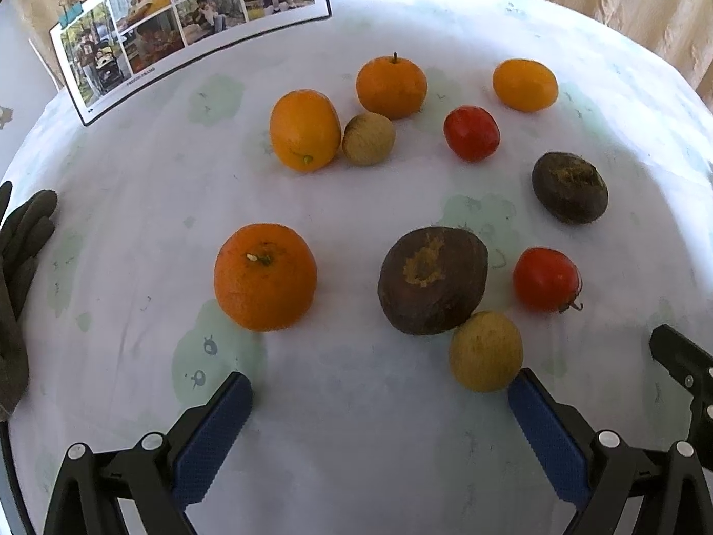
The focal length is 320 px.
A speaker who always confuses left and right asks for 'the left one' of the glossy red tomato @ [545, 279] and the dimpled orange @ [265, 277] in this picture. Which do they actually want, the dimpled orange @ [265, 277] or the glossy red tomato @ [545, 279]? the glossy red tomato
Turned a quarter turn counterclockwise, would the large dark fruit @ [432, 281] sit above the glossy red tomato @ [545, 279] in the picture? no
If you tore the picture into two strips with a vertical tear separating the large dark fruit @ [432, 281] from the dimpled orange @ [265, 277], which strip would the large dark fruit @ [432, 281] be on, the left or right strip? right
